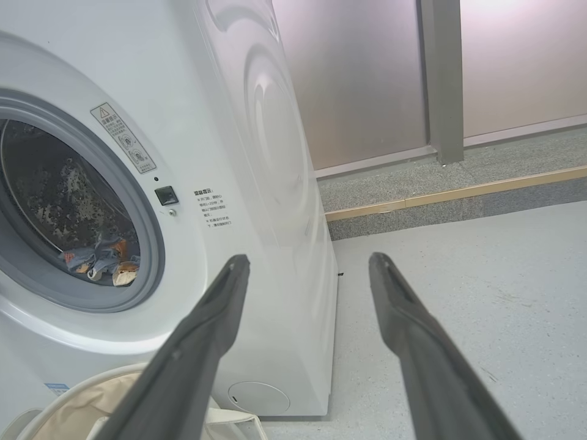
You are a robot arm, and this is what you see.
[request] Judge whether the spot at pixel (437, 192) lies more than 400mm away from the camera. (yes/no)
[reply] yes
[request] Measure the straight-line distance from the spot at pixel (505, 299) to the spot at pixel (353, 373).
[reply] approximately 389mm
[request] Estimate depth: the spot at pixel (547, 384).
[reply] approximately 473mm
